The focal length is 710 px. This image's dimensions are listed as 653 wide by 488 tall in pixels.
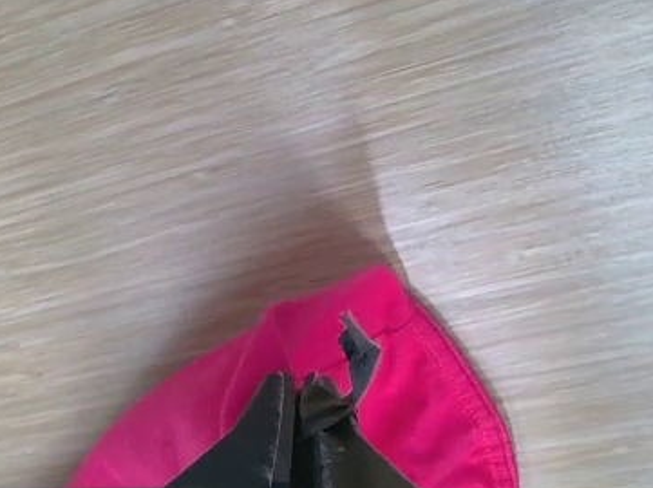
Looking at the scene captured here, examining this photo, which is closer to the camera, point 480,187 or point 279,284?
point 480,187

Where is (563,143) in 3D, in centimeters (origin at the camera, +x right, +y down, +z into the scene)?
(8.5, -3.5, 25.9)

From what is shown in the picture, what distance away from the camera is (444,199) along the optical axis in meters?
0.27

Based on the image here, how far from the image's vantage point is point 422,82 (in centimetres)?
25.7

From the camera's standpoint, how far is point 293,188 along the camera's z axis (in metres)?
0.28

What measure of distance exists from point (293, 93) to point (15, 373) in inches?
7.34

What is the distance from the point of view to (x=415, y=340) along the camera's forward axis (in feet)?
0.95

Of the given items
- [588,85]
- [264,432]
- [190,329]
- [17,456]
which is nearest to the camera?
[264,432]

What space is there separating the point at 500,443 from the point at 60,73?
0.23 metres

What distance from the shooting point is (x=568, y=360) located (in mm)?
287

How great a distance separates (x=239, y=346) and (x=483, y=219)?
0.358 ft

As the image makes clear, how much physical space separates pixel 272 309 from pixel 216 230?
0.129ft

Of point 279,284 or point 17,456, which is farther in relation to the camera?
point 17,456

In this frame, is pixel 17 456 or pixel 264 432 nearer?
pixel 264 432

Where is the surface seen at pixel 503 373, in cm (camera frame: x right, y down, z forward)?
(7.4, 5.4, 29.3)

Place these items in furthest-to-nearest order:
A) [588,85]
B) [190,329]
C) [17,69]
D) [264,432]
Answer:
[190,329]
[17,69]
[588,85]
[264,432]

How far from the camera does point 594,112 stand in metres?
0.25

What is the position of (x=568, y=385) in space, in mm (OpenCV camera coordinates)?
(100, 59, 291)

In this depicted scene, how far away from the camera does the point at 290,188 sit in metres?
0.28

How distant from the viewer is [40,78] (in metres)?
0.27

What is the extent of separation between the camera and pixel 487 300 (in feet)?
0.93

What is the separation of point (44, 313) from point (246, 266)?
0.319ft

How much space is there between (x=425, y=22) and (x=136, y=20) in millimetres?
104
